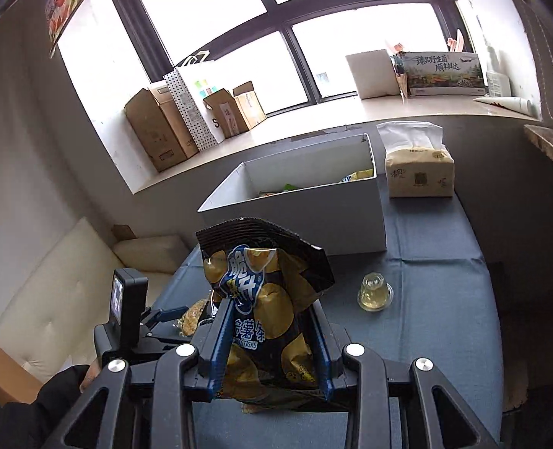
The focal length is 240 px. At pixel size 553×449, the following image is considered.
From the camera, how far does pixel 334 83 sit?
90.6 centimetres

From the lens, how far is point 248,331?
9.8 cm

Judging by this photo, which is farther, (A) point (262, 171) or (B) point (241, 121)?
(B) point (241, 121)

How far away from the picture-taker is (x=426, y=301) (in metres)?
0.23

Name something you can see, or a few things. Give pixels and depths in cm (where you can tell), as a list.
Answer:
- open white box (311, 218): 32.6 cm
- tissue pack (420, 171): 35.7 cm
- cream sofa (62, 286)

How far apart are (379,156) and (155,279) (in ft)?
3.50

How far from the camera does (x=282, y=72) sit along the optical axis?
943 millimetres

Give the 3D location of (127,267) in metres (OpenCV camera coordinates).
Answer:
(-0.913, 0.246, 1.223)

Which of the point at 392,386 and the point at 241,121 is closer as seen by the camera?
the point at 392,386

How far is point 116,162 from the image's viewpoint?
2.751 feet

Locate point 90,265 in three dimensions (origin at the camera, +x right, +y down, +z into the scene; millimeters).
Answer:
(-1048, 207, 1004)

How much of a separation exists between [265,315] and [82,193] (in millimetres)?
1513

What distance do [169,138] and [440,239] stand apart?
39.64 inches

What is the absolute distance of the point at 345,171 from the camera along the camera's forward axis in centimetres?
47.3

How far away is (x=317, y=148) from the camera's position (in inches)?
18.24

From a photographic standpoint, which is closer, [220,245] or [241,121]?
[220,245]

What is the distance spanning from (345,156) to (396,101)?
13.39 inches

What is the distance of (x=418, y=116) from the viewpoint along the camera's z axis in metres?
0.41
